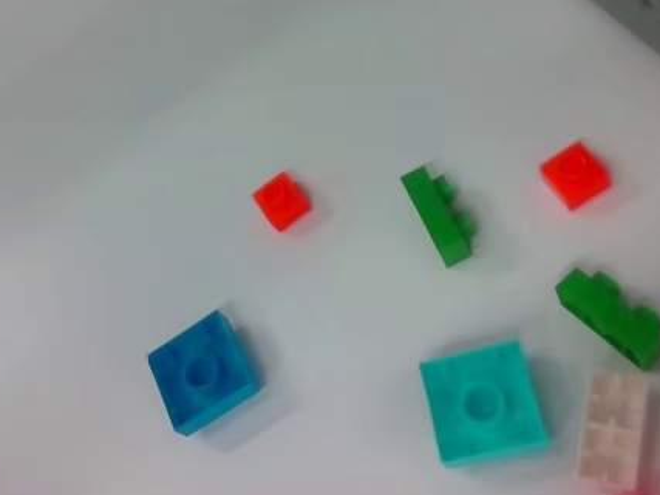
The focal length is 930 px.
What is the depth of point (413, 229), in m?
0.328
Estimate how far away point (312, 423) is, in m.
0.312
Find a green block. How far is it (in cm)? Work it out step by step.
Location: (452, 229)
Opposite edges: (419, 167), (466, 258)
Size in pixels = √((466 - 419)² + (258 - 167)²) = 102 px
True size ≈ 3.5 cm
Distance = focal length · true size / size in pixels = 930 · 3.5 / 102 = 31.9 cm
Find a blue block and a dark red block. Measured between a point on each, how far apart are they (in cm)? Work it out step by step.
Blue block: pixel (479, 390), depth ≈ 28.5 cm
Dark red block: pixel (283, 201), depth ≈ 34.4 cm
Offset across the image ≈ 7.9 cm
Depth offset = 34.4 - 28.5 = 5.9 cm
Total distance = √(offset across the image² + depth offset²) = √(7.9² + 5.9²) = 9.9 cm
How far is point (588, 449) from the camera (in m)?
0.266
